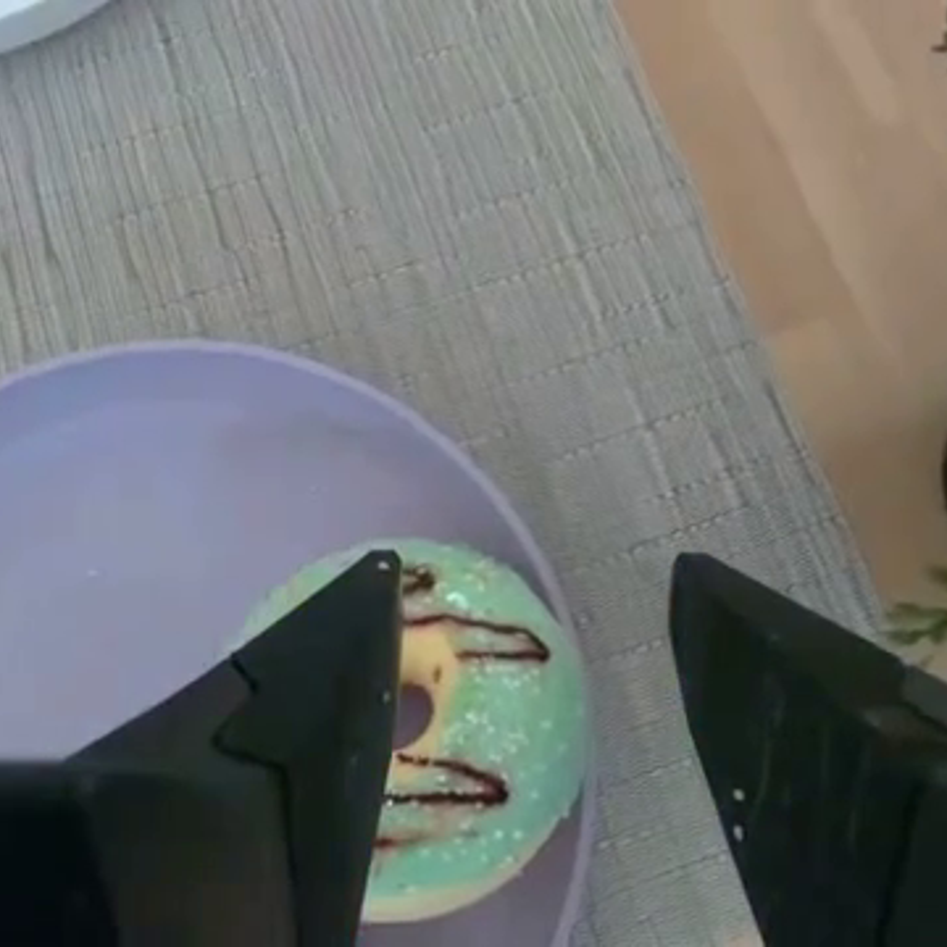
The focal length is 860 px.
lateral correction for the lilac plate at <6, 580>:
Left
fingertip advance needed to reach the green-white donut at <464, 722>:
2 inches
forward distance from the jaw tips along the tool axis to the lilac plate at <6, 580>:
4 inches
